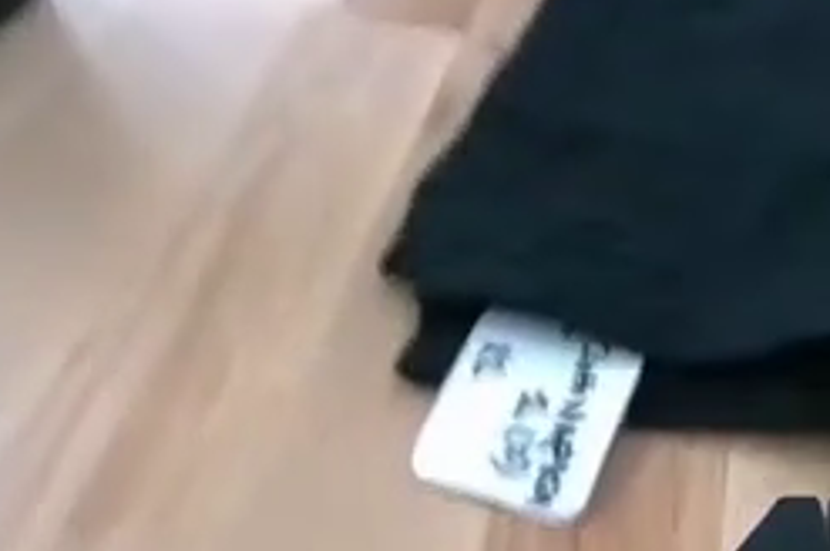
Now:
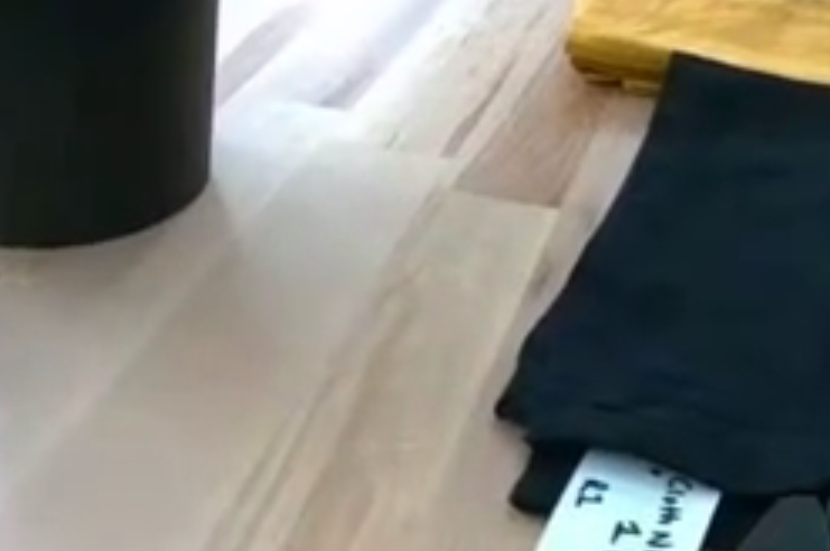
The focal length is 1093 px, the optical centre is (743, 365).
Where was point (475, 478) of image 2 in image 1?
[355, 341]
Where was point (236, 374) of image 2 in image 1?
[68, 219]
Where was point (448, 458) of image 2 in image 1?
[324, 318]
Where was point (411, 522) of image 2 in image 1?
[278, 394]
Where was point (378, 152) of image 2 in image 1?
out of view
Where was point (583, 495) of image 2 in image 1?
[481, 360]
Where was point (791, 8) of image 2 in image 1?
out of view
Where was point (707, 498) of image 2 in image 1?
[628, 364]
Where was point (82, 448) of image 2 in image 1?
out of view
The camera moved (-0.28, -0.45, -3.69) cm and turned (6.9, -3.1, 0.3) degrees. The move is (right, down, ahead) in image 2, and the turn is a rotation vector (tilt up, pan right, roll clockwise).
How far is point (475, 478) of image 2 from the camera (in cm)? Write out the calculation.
Match in image 1: (355, 341)
Lens distortion: small
Without the rotation = (355, 341) rotated by (-6.9, 3.1, -0.3) degrees = (419, 474)
Shift in x = 419 - 475 = -56 px
Pixels from centre = 419 - 743 = -324 px
Depth = (focal length * move right - pixels from centre * move ahead) / shift = (1093 * (-0.28) - (-324) * (-3.69)) / (-56) = (-306.04 - 1195.56) / (-56) = -1501.6 / (-56) = 26.8 cm
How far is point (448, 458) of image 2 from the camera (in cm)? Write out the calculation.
Match in image 1: (324, 318)
Lens distortion: small
Without the rotation = (324, 318) rotated by (-6.9, 3.1, -0.3) degrees = (390, 452)
Shift in x = 390 - 448 = -58 px
Pixels from centre = 390 - 743 = -353 px
Depth = (focal length * move right - pixels from centre * move ahead) / shift = (1093 * (-0.28) - (-353) * (-3.69)) / (-58) = (-306.04 - 1302.57) / (-58) = -1608.61 / (-58) = 27.7 cm
